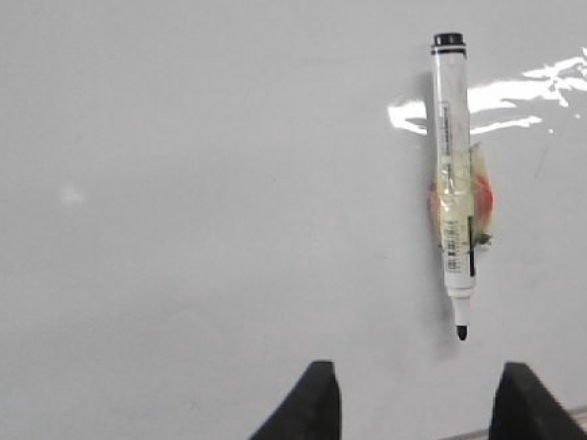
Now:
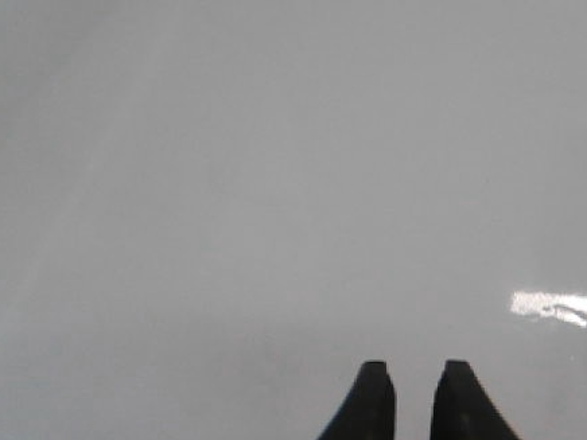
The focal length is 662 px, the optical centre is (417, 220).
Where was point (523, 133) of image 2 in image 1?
[293, 119]
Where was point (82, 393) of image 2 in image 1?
out of view
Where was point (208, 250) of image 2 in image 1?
[5, 334]
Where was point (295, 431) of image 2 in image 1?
out of view
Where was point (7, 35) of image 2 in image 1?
out of view
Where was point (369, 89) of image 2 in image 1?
[112, 114]
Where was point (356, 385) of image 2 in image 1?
on the gripper
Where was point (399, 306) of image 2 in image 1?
[225, 326]
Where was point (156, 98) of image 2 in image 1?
out of view
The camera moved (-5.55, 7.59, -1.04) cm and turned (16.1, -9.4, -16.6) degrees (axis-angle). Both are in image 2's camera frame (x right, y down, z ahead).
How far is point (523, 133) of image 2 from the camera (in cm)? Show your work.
Same point in image 1: (293, 119)
Lens distortion: small
Corrected for the turn = (293, 119) rotated by (-16.1, 9.4, 16.6) degrees = (409, 289)
Shift in y = 289 - 133 = 156 px
Pixels from centre = 289 - 220 = 69 px
Depth = (focal length * move down - pixels from centre * move ahead) / shift = (662 * 7.59 - 69 * (-1.04)) / 156 = (5024.58 - (-71.76)) / 156 = 5096.34 / 156 = 32.7 cm
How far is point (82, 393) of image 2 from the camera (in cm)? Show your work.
Same point in image 1: out of view, so can't triangulate
Depth by eye: about 32.2 cm
